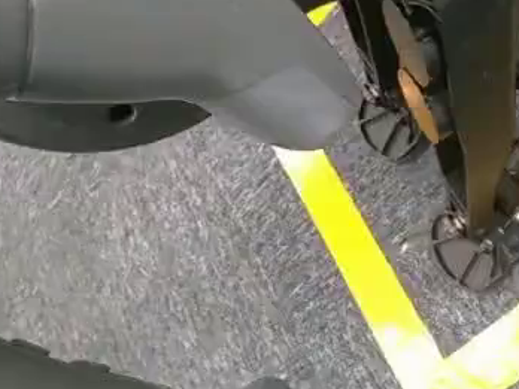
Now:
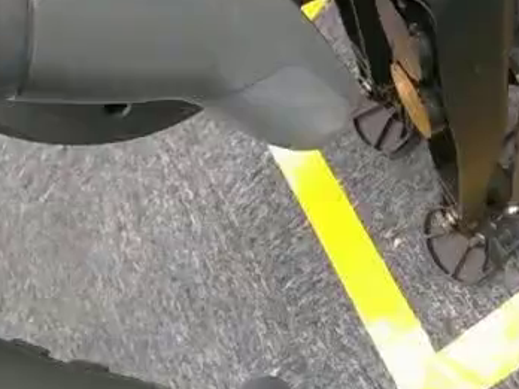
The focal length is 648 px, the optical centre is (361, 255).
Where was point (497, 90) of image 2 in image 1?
[504, 95]
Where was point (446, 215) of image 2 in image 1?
[454, 220]
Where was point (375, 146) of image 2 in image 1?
[381, 152]
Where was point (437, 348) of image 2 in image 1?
[445, 354]
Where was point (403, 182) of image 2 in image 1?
[410, 188]
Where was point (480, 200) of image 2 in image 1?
[488, 206]
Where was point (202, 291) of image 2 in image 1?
[209, 297]
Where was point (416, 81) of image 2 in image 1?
[423, 86]
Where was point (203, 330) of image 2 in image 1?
[210, 336]
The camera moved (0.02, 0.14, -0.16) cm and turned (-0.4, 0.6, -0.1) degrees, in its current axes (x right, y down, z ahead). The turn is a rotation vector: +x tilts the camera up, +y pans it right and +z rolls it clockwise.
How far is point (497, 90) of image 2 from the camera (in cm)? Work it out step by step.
Same point in image 1: (504, 95)
Lens distortion: small
Corrected for the turn = (504, 95) rotated by (0.4, -0.6, 0.1) degrees = (497, 91)
Shift in y = 91 - 90 = 1 px, too small to triangulate
Depth: about 41.9 cm
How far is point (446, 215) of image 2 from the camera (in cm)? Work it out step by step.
Same point in image 1: (454, 220)
Lens distortion: small
Corrected for the turn = (454, 220) rotated by (0.4, -0.6, 0.1) degrees = (447, 216)
Shift in x = 447 - 446 = 1 px, too small to triangulate
Depth: about 62.0 cm
